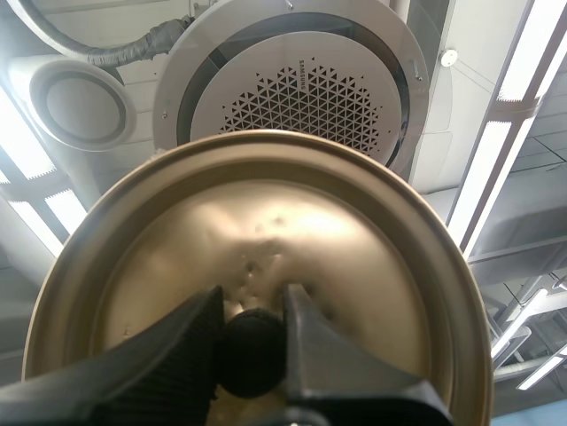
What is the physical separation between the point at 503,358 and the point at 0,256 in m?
5.856

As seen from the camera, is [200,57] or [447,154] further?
[447,154]

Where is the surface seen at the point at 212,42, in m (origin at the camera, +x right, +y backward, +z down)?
(-0.244, -1.078, -0.535)

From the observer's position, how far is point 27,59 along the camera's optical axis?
1.198 metres

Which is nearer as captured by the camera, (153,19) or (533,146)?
(153,19)

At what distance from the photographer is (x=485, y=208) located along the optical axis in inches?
81.14

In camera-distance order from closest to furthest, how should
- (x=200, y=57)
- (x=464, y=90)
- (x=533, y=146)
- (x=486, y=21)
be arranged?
(x=200, y=57), (x=486, y=21), (x=464, y=90), (x=533, y=146)

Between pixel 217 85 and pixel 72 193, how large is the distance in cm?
78.0

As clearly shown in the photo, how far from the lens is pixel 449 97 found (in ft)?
4.621

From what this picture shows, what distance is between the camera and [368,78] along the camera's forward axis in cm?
124.3

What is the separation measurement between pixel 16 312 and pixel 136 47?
1.946 m

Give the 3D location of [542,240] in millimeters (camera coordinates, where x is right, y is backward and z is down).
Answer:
(1869, -2521, 213)

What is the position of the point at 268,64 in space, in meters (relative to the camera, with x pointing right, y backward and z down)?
(-0.069, -1.137, -0.488)

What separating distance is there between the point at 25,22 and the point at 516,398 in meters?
6.569

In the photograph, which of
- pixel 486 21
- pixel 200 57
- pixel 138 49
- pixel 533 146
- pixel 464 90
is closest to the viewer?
pixel 200 57

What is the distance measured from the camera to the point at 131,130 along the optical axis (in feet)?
4.361

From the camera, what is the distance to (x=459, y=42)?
1848mm

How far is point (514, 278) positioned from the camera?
109.23 inches

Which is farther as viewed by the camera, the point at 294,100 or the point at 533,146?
the point at 533,146

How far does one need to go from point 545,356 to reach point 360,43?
5613 millimetres

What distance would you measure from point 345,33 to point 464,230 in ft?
5.374

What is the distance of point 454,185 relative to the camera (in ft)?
8.375

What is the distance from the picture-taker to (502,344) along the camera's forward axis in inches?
170.99
